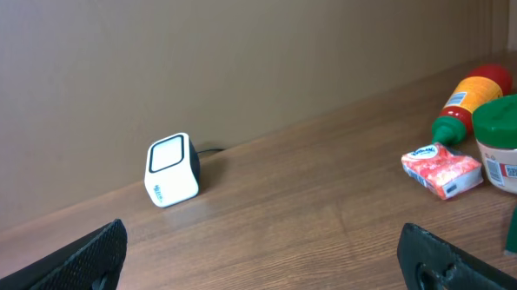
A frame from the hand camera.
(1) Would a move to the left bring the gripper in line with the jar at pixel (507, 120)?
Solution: Nope.
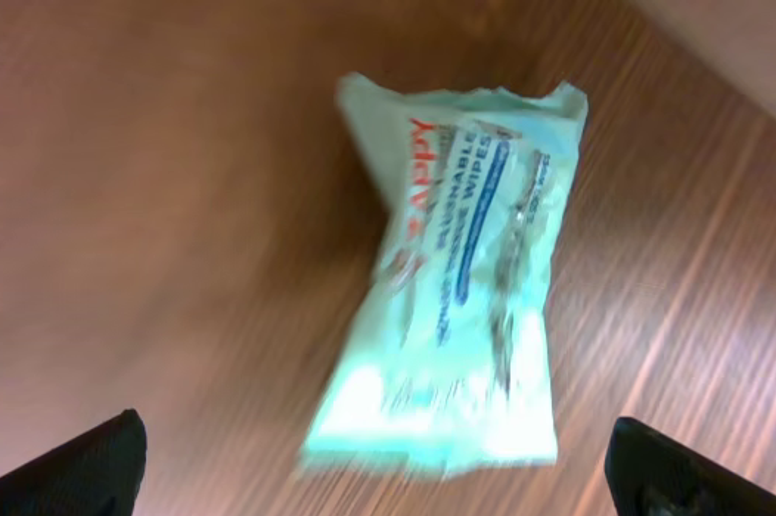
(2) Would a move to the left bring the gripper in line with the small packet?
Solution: Nope.
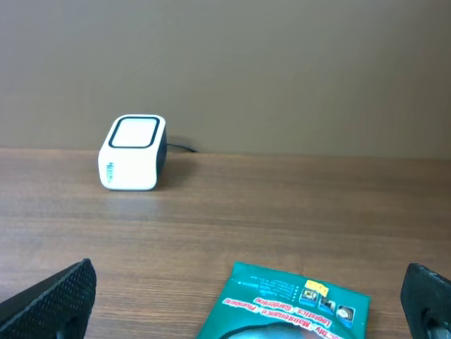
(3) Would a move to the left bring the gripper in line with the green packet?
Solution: Nope.
